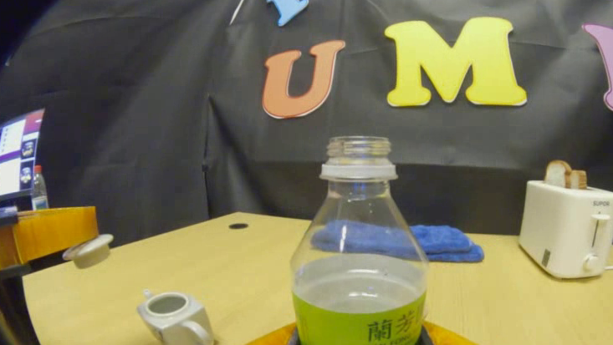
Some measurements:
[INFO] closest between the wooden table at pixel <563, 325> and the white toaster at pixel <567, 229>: The wooden table.
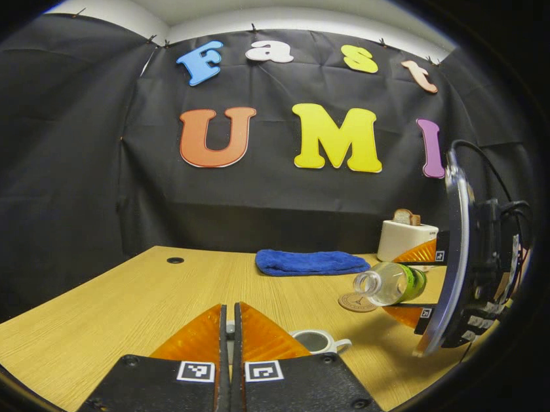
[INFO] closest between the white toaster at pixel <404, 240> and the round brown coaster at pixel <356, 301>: The round brown coaster.
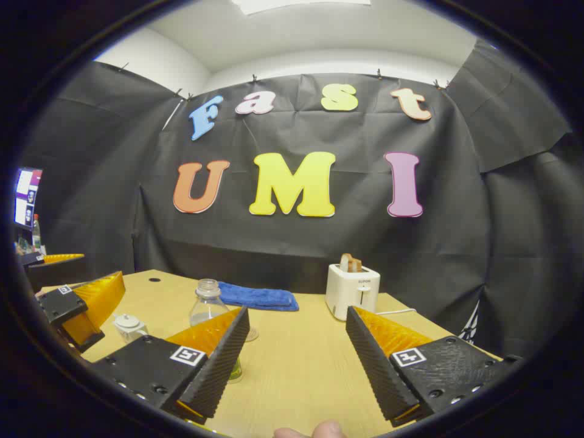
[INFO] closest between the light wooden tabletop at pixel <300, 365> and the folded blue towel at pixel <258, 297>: The light wooden tabletop.
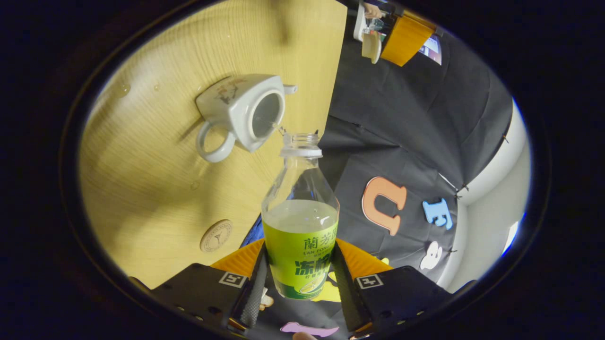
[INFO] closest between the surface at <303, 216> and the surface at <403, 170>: The surface at <303, 216>.
